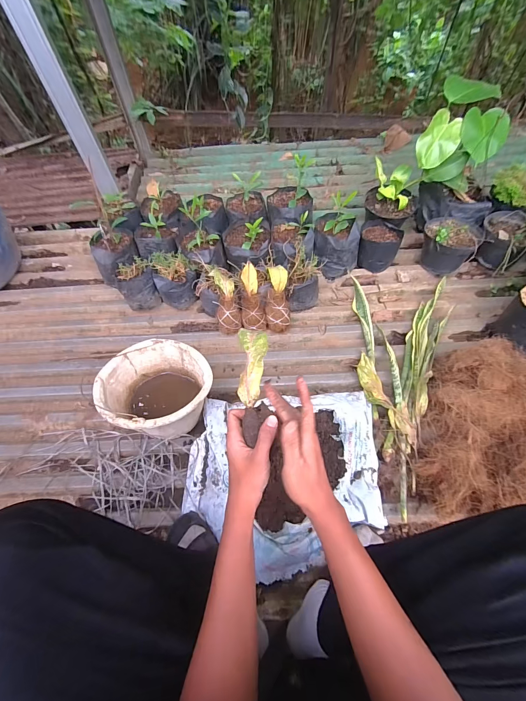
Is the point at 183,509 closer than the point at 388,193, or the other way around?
the point at 183,509

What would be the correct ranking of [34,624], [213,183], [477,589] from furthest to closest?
[213,183] > [477,589] > [34,624]

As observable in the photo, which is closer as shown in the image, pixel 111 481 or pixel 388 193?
pixel 111 481

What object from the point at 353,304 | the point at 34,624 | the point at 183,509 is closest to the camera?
the point at 34,624

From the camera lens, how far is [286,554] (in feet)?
1.947

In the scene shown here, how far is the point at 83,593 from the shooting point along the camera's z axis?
32.5cm

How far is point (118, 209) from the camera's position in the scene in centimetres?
107.5

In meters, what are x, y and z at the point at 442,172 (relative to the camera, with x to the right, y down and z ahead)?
(0.544, -0.538, 0.923)

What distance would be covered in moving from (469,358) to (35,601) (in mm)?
835

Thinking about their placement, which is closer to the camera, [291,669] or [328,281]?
[291,669]

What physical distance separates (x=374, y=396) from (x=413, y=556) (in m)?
0.418

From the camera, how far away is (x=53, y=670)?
29.8cm

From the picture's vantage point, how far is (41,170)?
1.505 meters

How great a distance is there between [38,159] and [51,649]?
1970 millimetres

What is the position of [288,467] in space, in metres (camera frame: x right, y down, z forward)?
(0.031, 0.142, 0.370)

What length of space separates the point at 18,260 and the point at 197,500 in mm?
1129

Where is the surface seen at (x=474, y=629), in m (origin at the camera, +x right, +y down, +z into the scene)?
(0.233, 0.306, 0.334)

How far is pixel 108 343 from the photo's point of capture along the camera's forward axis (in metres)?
0.970

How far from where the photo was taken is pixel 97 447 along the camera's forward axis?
776 millimetres

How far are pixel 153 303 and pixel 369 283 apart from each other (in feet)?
2.397

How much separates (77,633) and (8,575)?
0.091 metres

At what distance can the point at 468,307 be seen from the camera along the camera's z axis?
37.36 inches

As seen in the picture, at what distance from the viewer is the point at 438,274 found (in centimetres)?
102.1
